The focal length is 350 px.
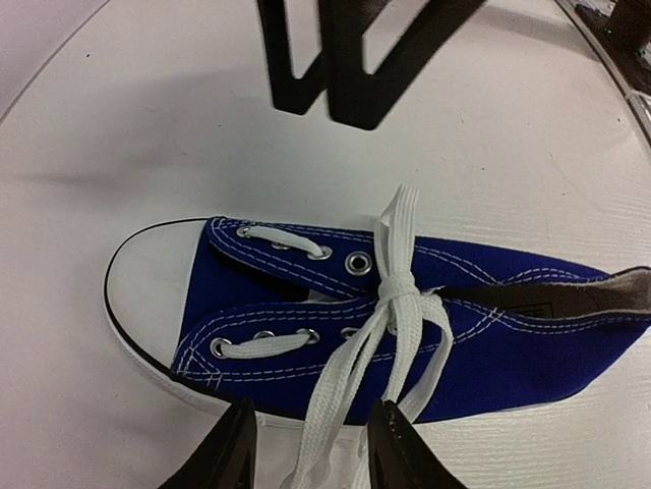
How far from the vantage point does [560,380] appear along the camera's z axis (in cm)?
11.2

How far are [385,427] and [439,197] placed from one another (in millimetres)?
155

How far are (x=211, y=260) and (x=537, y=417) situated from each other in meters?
0.178

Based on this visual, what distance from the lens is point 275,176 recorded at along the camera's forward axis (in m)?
0.211

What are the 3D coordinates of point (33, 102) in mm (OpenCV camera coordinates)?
(-323, -155, 282)

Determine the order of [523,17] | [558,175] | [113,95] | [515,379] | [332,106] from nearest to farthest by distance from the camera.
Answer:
[332,106] → [515,379] → [558,175] → [113,95] → [523,17]

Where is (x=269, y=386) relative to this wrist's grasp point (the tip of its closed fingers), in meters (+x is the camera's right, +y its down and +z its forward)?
(-0.019, 0.006, 0.033)

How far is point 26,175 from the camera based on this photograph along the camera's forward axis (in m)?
0.229

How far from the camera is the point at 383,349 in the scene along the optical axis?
0.120 meters

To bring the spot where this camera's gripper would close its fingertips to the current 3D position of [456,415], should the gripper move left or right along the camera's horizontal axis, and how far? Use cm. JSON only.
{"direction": "right", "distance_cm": 5.6}

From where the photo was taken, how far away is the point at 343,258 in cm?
12.6

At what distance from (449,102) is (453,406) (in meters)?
0.214

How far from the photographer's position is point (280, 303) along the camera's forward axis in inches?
4.94

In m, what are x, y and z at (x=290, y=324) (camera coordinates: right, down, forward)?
(-0.010, 0.032, 0.125)

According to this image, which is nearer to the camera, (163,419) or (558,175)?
(163,419)

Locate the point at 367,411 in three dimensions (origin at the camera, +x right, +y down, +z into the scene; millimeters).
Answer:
(20, 66, 121)

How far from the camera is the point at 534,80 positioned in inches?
10.12

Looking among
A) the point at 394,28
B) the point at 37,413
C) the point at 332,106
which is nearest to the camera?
the point at 332,106

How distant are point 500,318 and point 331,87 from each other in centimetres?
10.5

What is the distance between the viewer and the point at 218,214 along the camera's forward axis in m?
0.200

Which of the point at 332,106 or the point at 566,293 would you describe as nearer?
the point at 332,106

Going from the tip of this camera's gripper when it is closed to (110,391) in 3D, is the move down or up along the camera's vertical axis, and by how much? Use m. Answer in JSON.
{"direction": "down", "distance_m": 0.031}

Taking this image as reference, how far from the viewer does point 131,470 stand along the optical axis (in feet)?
0.436

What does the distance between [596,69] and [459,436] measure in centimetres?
41.0

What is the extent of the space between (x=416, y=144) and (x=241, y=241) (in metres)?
0.143

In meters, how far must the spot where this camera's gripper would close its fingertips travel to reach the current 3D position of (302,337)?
0.035

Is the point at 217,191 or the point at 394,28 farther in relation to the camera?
the point at 394,28
